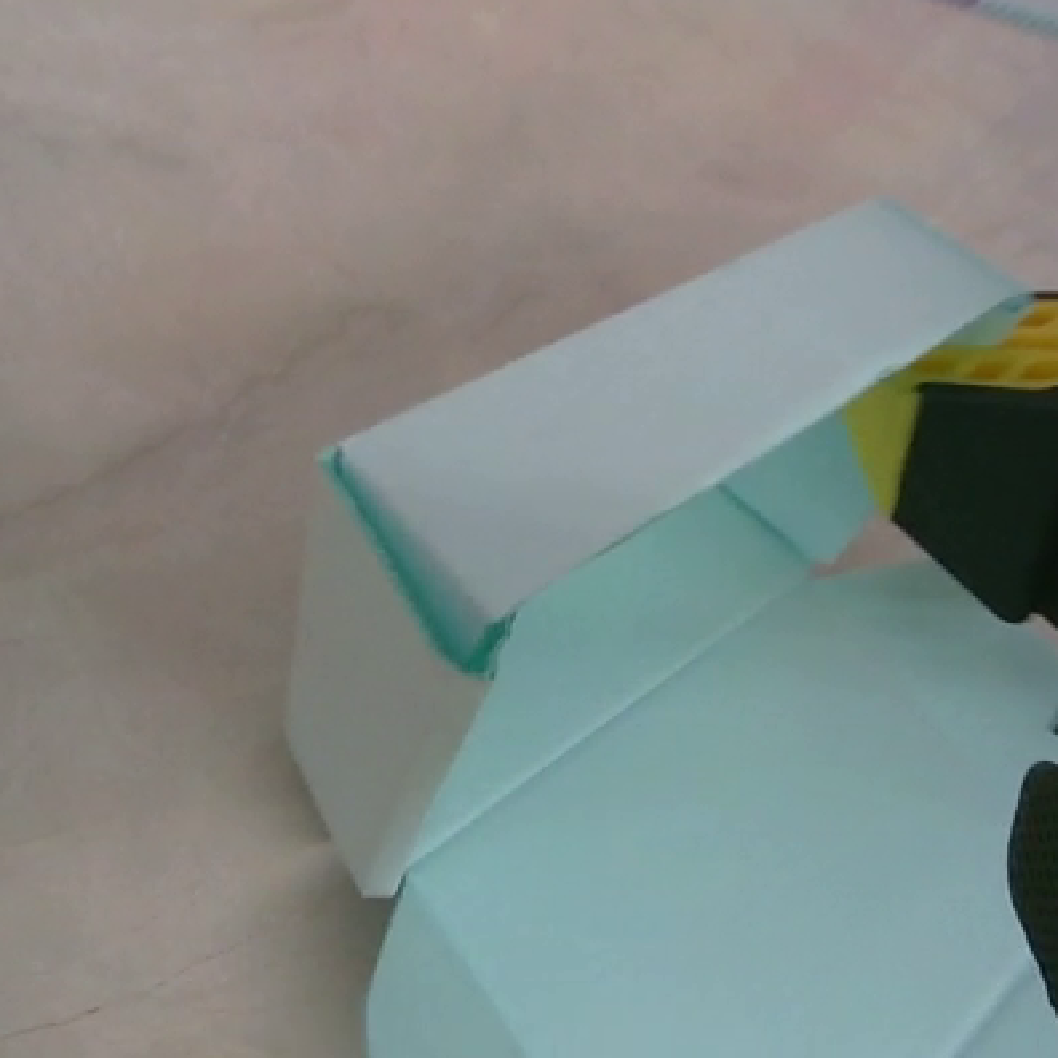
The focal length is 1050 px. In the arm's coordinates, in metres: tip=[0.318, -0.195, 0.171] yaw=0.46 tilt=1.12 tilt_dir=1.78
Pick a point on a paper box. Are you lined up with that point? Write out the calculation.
Paper box: at (679, 786)
Where the gripper would land if lowered vertically: (149, 1001)
Offset right in the image ≈ 0.115 m
Offset up in the image ≈ 0.049 m
Image right, in the arm's axes = (cos(yaw), sin(yaw)) = (cos(0.46), sin(0.46)) = (0.896, 0.444)
Image up, in the arm's axes = (-sin(yaw), cos(yaw)) = (-0.444, 0.896)
Move = offset right * image right + offset up * image up = 0.115 * (0.896, 0.444) + 0.049 * (-0.444, 0.896) = (0.081, 0.095) m
Target = tip + move = (0.318, -0.195) + (0.081, 0.095) = (0.399, -0.100) m
Distance to move = sqrt(0.081^2 + 0.095^2) = 0.125 m
Lined up (within 0.02 m)? 0.125 >= 0.02, so no
